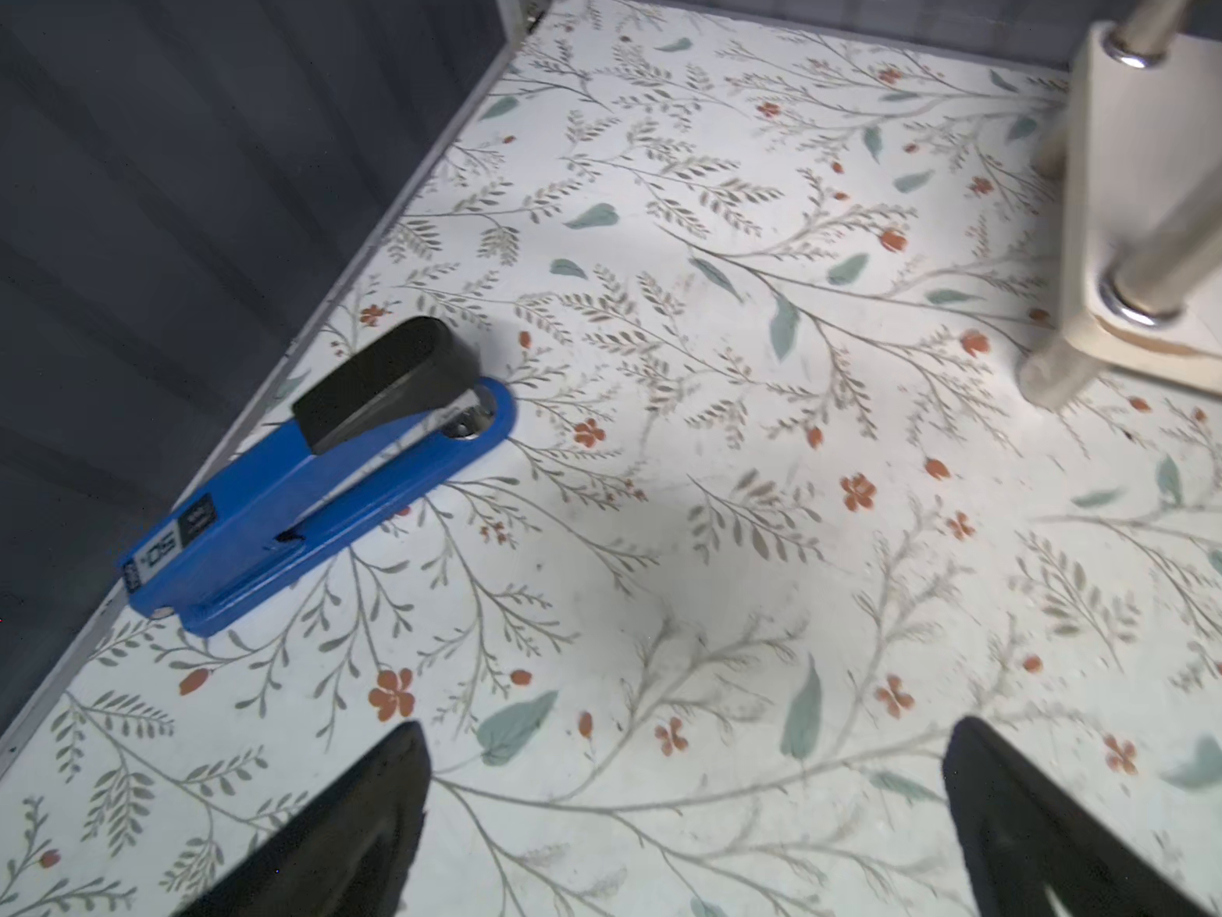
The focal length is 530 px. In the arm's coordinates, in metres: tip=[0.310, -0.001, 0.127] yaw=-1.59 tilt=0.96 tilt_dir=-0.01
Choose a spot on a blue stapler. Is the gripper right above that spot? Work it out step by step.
Blue stapler: pixel (317, 473)
Spot straight below the gripper: (685, 751)
Error right in the picture ≈ -0.140 m
Error up in the picture ≈ 0.088 m
Picture right, in the arm's axes = (cos(yaw), sin(yaw)) = (cos(-1.59), sin(-1.59)) = (-0.019, -1.000)
Picture up, in the arm's axes = (-sin(yaw), cos(yaw)) = (1.000, -0.019)
Move = error right × picture right + error up × picture up = -0.140 × (-0.019, -1.000) + 0.088 × (1.000, -0.019) = (0.091, 0.138) m
Goal = tip + move = (0.310, -0.001) + (0.091, 0.138) = (0.401, 0.137) m
Distance to move = √(0.091² + 0.138²) = 0.165 m
Lined up (within 0.02 m)? 0.165 ≥ 0.02, so no
